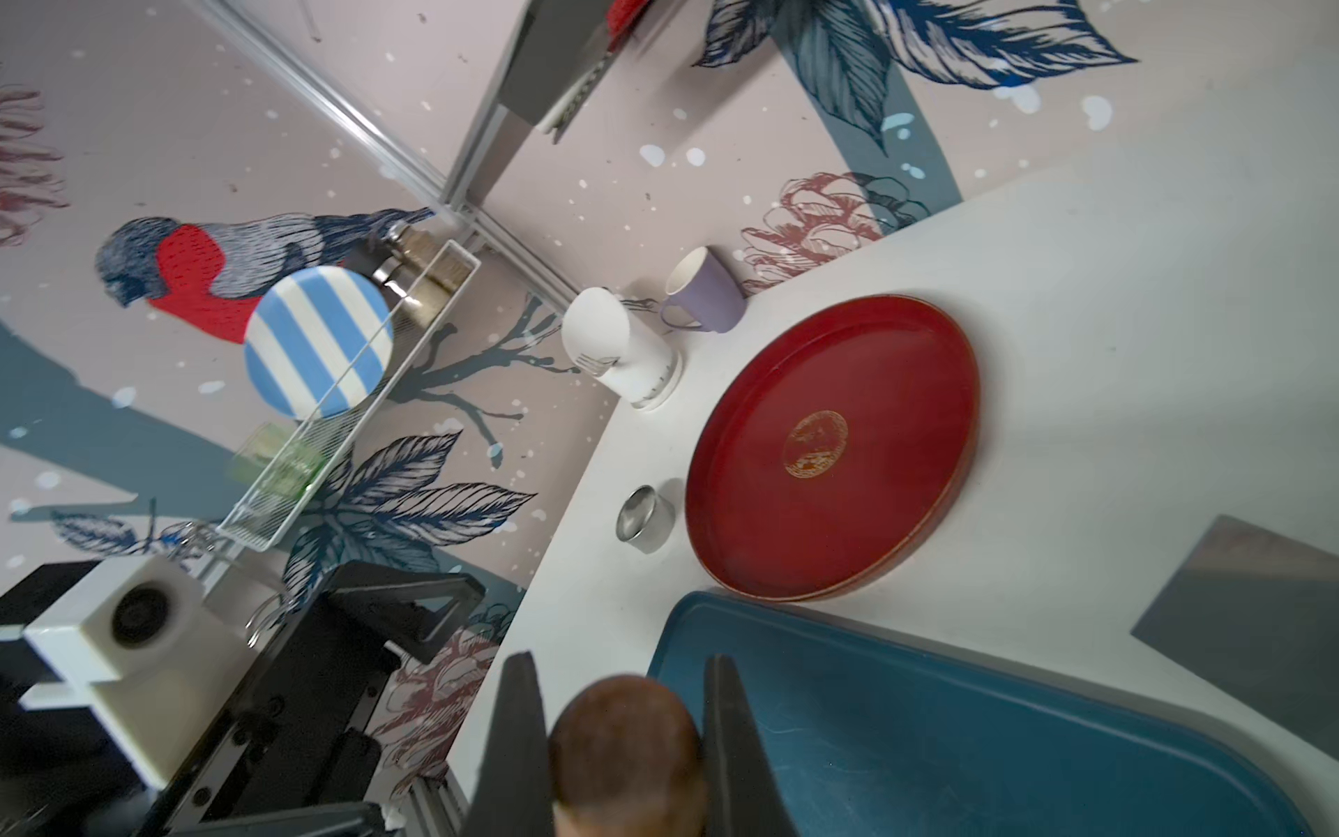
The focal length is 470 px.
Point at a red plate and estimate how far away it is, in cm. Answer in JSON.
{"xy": [839, 437], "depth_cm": 43.6}
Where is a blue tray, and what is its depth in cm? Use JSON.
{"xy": [913, 742], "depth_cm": 26.9}
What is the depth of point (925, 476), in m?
0.352
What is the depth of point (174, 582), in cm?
18.5
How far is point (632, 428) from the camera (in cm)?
77.9
